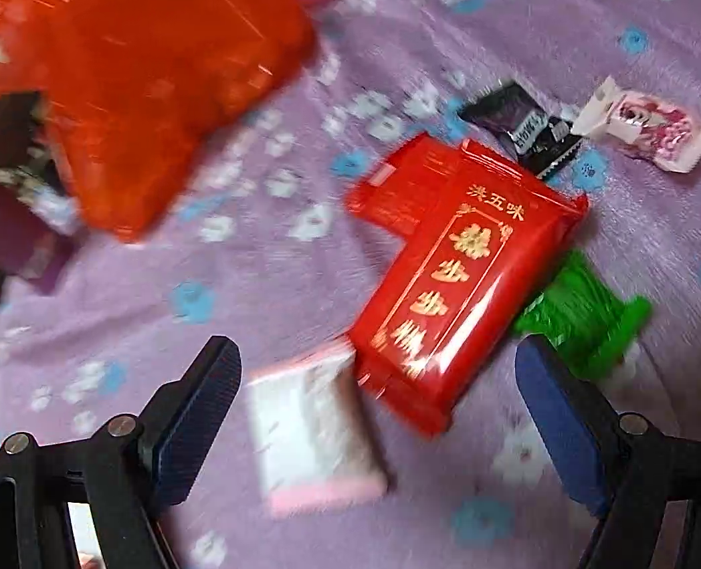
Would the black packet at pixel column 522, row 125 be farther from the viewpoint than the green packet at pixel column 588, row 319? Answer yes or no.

Yes

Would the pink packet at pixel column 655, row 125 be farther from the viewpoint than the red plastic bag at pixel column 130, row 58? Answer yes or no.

No

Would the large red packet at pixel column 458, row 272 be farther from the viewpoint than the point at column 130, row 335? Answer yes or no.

No

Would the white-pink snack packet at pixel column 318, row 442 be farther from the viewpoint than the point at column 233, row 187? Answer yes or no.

No

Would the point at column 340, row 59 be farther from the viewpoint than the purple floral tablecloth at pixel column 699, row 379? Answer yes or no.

Yes

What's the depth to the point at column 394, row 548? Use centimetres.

14.0

